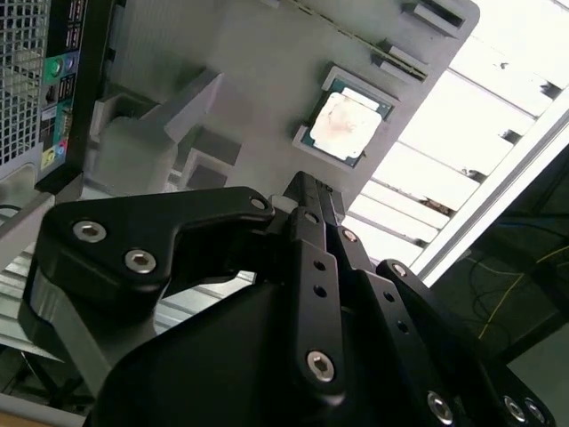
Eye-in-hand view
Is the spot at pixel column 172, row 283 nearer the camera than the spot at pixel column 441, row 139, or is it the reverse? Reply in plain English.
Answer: Comparing how far the spot at pixel column 172, row 283 and the spot at pixel column 441, row 139 are from the camera, the nearer is the spot at pixel column 172, row 283.
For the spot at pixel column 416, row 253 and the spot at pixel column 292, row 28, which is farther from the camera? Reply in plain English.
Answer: From the camera's viewpoint, the farther of the spot at pixel column 416, row 253 and the spot at pixel column 292, row 28 is the spot at pixel column 416, row 253.
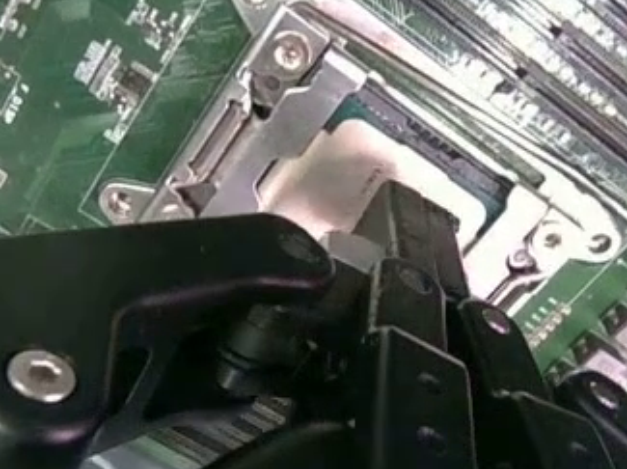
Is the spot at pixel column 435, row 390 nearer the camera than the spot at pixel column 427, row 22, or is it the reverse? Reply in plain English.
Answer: Comparing how far the spot at pixel column 435, row 390 and the spot at pixel column 427, row 22 are from the camera, the nearer is the spot at pixel column 435, row 390.
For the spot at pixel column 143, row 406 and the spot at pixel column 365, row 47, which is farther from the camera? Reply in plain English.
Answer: From the camera's viewpoint, the farther of the spot at pixel column 143, row 406 and the spot at pixel column 365, row 47 is the spot at pixel column 365, row 47.
